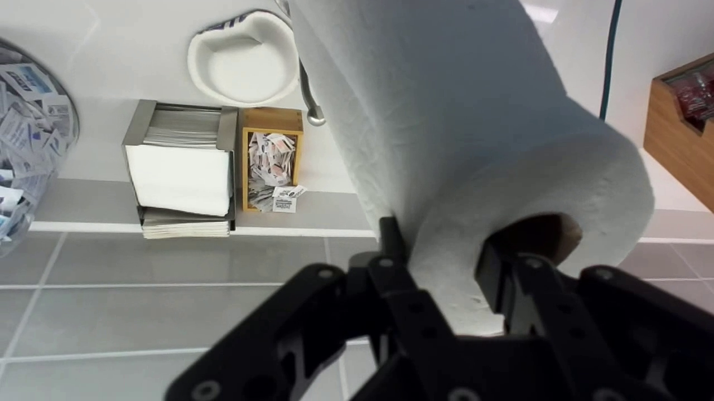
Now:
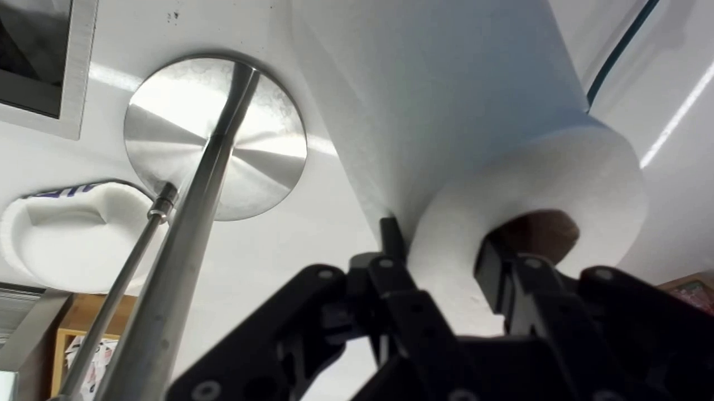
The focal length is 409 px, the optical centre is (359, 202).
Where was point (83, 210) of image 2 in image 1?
[242, 37]
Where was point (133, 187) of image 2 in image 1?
[271, 14]
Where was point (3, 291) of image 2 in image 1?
[196, 110]
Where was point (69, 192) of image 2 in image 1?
[230, 24]
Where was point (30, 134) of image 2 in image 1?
out of view
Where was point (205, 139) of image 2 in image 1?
out of view
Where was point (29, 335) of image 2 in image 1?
[227, 132]
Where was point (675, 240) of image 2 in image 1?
out of view
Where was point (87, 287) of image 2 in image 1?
[253, 97]
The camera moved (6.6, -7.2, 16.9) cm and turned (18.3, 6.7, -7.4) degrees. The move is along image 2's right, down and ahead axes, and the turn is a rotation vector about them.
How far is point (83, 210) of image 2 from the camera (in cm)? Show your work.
Match in image 1: (242, 37)
Lens distortion: small
Corrected for the turn = (242, 37) rotated by (-18.3, -6.7, 7.4) degrees = (213, 157)
Parallax in x = 213 - 83 = 130 px
Pixels from centre = 213 - 359 = -146 px
Depth = (focal length × move right - pixels from centre × move ahead) / parallax = (409 × 6.6 - (-146) × 16.9) / 130 = (2699.4 - (-2467.4)) / 130 = 5166.8 / 130 = 39.7 cm
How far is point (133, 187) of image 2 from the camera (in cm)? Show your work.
Match in image 1: (271, 14)
Lens distortion: small
Corrected for the turn = (271, 14) rotated by (-18.3, -6.7, 7.4) degrees = (245, 141)
Parallax in x = 245 - 133 = 112 px
Pixels from centre = 245 - 359 = -114 px
Depth = (focal length × move right - pixels from centre × move ahead) / parallax = (409 × 6.6 - (-114) × 16.9) / 112 = (2699.4 - (-1926.6)) / 112 = 4626 / 112 = 41.3 cm
